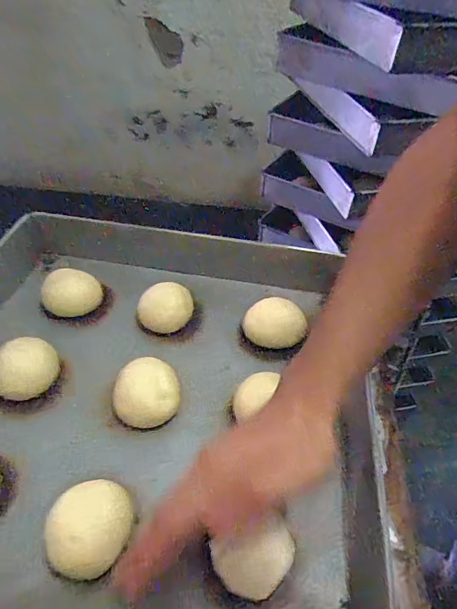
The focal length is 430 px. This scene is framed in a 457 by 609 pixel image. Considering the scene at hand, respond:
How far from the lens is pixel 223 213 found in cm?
50.3

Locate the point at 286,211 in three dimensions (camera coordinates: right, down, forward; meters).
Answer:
(0.067, -0.108, 0.496)

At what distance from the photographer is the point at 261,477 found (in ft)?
1.243

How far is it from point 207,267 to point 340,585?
1.192ft

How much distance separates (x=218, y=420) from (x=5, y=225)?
35.7 cm

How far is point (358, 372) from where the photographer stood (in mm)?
410

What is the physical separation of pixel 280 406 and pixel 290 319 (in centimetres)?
10.5

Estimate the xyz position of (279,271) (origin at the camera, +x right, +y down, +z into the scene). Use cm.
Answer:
(6.5, -4.2, 54.2)

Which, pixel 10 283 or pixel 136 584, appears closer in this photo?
pixel 136 584

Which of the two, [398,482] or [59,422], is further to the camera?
[59,422]

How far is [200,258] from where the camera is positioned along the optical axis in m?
0.547

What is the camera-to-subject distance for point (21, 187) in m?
0.507

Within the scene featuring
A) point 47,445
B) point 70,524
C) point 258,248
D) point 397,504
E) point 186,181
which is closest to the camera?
point 70,524

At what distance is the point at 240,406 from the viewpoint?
42.0cm

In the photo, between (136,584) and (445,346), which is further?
(445,346)

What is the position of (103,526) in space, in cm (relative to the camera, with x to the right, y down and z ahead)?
(-9.3, 16.4, 31.8)

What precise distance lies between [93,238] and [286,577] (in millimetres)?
430

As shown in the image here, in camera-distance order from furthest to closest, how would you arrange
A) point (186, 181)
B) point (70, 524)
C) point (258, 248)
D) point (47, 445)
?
point (258, 248) > point (186, 181) > point (47, 445) > point (70, 524)

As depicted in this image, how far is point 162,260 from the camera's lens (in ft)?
1.826

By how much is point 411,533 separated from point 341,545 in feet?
0.186

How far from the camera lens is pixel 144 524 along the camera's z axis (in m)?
0.345

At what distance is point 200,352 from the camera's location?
19.02 inches

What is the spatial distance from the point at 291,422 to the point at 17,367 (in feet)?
0.893
